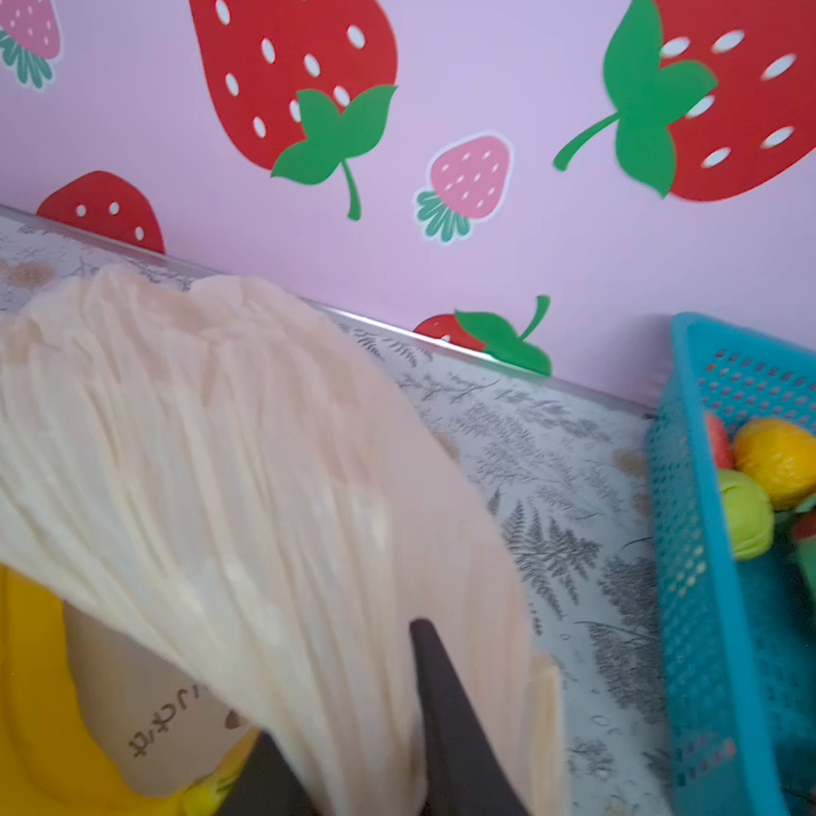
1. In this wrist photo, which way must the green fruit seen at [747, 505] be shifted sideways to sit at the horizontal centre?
Left.
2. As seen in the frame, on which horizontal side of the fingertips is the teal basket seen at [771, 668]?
Right.
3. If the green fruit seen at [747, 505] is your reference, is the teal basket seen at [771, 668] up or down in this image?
Down.
